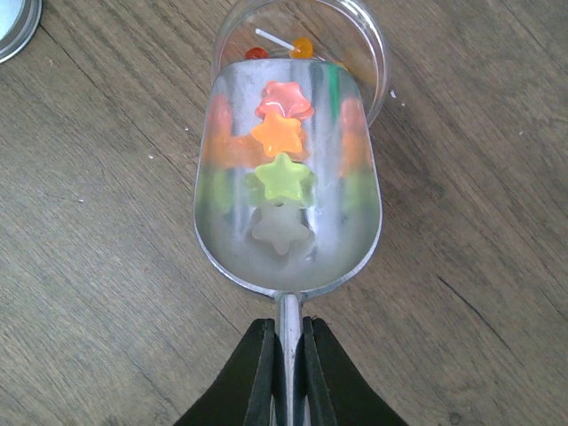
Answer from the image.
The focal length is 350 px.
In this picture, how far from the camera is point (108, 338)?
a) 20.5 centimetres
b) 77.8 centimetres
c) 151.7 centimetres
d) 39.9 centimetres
a) 20.5 centimetres
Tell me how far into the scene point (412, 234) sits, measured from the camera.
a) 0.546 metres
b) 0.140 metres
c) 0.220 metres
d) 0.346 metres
c) 0.220 metres
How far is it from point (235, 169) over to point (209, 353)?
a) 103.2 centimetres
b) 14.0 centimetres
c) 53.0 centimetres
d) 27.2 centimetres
b) 14.0 centimetres
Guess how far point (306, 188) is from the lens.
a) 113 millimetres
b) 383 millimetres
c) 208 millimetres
a) 113 millimetres
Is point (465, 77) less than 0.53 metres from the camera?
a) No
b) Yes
b) Yes
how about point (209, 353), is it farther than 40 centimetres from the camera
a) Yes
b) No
b) No
